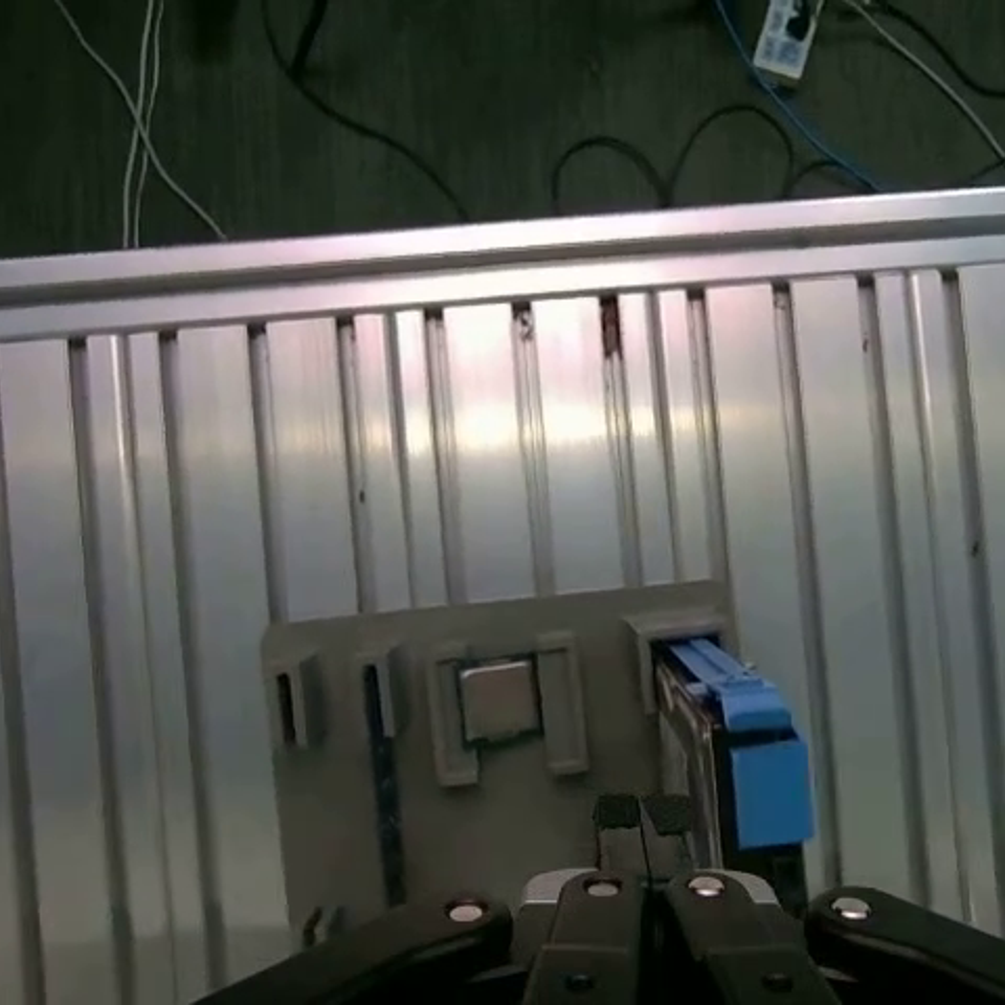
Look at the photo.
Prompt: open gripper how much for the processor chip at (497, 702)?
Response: 3.1 cm

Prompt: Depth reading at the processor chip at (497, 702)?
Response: 35.5 cm

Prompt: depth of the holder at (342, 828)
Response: 36.1 cm

